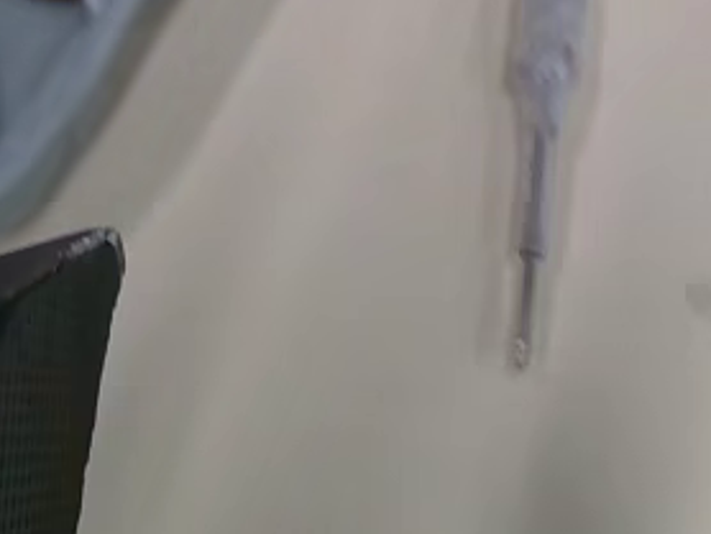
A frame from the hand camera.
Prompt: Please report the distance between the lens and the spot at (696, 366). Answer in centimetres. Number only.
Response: 18.6

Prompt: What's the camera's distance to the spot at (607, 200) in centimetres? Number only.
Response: 19.8

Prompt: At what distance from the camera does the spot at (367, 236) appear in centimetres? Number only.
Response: 19.4

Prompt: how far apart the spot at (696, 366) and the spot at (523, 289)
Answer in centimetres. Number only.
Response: 3.4

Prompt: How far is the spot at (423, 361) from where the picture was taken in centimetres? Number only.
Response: 18.5

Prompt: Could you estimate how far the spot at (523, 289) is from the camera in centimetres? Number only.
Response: 19.1

